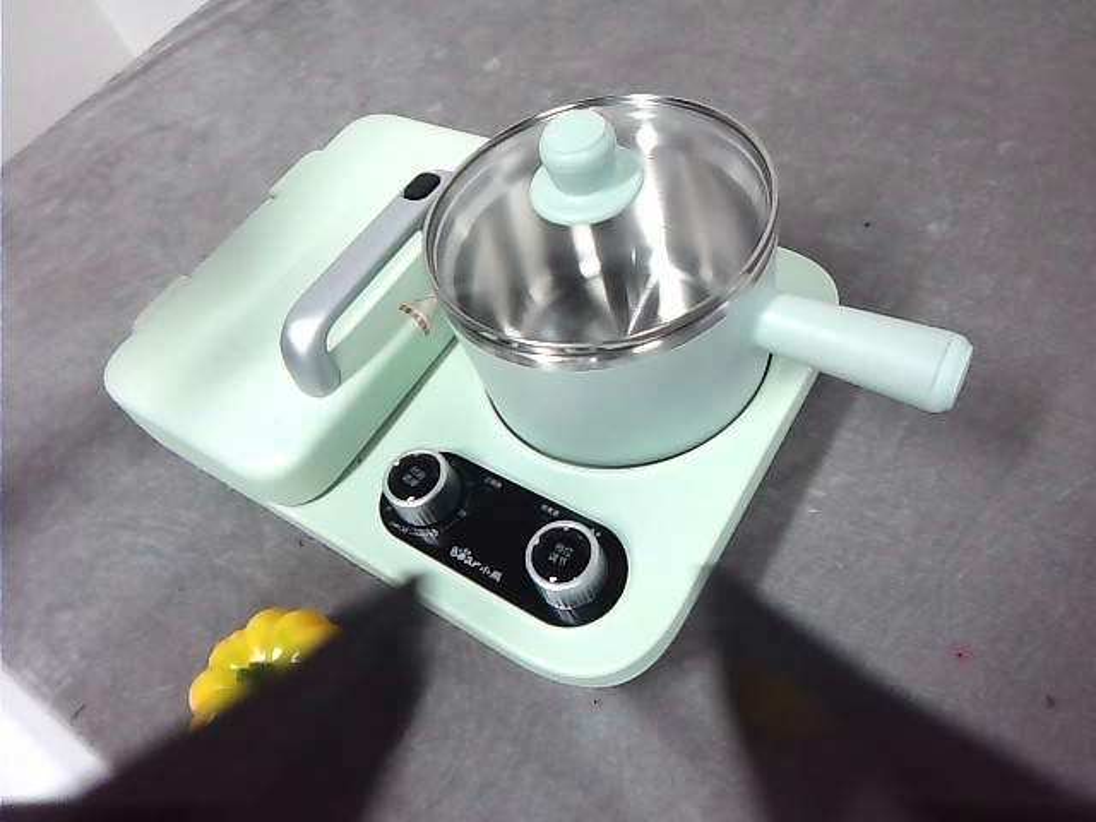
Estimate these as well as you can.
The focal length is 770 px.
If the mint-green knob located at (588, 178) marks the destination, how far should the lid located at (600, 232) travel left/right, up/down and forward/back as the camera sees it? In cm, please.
0.6 to the left / 1.8 up / 1.5 back
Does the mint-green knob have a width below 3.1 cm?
No
